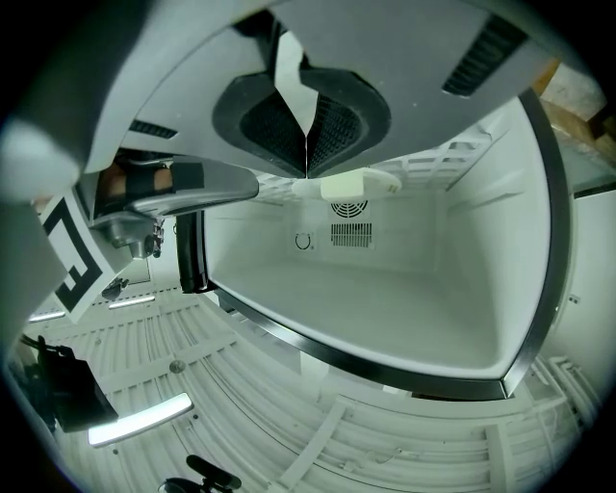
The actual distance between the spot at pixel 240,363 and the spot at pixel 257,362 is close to 0.42 meters.
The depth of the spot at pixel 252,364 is 2.66 meters.
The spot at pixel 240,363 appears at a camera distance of 2.64 meters.
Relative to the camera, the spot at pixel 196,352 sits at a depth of 2.52 meters.
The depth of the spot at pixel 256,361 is 2.73 meters.
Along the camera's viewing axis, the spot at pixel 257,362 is 2.70 meters out.
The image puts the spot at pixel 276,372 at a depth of 2.37 meters.
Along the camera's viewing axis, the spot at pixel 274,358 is 2.52 meters out.
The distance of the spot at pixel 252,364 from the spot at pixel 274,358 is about 0.69 meters.
